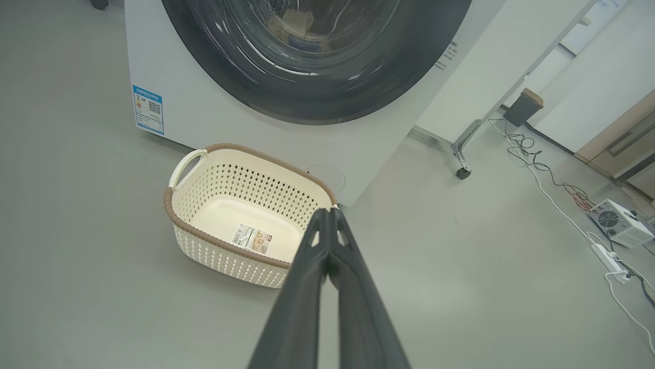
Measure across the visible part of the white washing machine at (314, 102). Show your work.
Real span ≈ 63.5 cm
Edges: (134, 102), (429, 102)
Span in pixels = 429 − 134 = 295 px
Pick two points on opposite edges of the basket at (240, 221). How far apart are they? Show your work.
Real span ≈ 24.2 cm
Edges: (219, 271), (268, 156)
Span in pixels = √((268 − 219)² + (271 − 156)²) = 125 px
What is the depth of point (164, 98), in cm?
53.3
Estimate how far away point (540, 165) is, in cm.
206.5
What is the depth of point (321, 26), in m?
0.441
